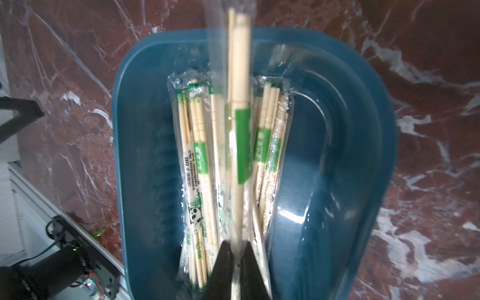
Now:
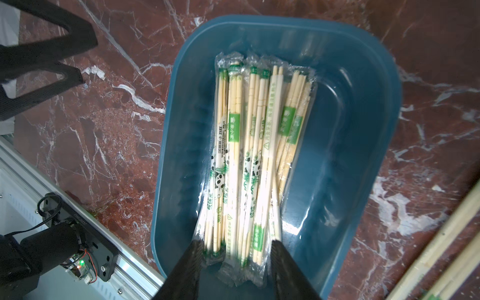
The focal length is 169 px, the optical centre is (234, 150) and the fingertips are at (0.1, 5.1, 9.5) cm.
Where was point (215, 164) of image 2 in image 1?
[187, 198]
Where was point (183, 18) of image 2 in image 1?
[141, 30]
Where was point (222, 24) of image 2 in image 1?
[154, 45]
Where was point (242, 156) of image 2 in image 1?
[214, 188]
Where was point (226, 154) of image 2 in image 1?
[199, 185]
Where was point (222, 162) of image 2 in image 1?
[195, 195]
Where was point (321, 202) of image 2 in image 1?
[312, 241]
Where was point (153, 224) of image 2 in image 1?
[125, 264]
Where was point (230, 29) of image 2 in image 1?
[167, 48]
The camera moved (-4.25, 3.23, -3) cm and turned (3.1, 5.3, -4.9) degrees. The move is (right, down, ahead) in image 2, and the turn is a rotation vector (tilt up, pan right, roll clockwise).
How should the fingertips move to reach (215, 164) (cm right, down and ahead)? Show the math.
Same point in image 1: (187, 198)
Lens distortion: small
With the camera's turn undone = (187, 198) rotated by (-3.1, -5.3, 4.9) degrees = (164, 205)
Parallax in x = 164 - 215 = -51 px
Pixels from centre = 164 - 234 = -70 px
Depth = (focal length * move right - pixels from centre * move ahead) / parallax = (169 * (-4.25) - (-70) * (-3)) / (-51) = (-718.25 - 210) / (-51) = -928.25 / (-51) = 18.2 cm
Right of the camera = (x - centre x) * depth / focal length = (215 - 234) * 18.2 / 169 = -2.0 cm
Down from the camera = (y - centre y) * depth / focal length = (164 - 150) * 18.2 / 169 = 1.5 cm
Offset = (right, down, depth) - fingertips = (-2.0, 1.5, 18.2) - (0.1, 5.1, 9.5) = (-2.1, -3.6, 8.7) cm
Between the fingers? no
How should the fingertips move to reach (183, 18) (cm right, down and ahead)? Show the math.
Same point in image 1: (141, 30)
Lens distortion: small
With the camera's turn undone = (141, 30) rotated by (-3.1, -5.3, 4.9) degrees = (134, 29)
Parallax in x = 134 - 183 = -49 px
Pixels from centre = 134 - 234 = -100 px
Depth = (focal length * move right - pixels from centre * move ahead) / parallax = (169 * (-4.25) - (-100) * (-3)) / (-49) = (-718.25 - 300) / (-49) = -1018.25 / (-49) = 20.8 cm
Right of the camera: about -6.4 cm
Down from the camera: about -15.2 cm
Offset = (right, down, depth) - fingertips = (-6.4, -15.2, 20.8) - (0.1, 5.1, 9.5) = (-6.5, -20.3, 11.3) cm
Between the fingers? no
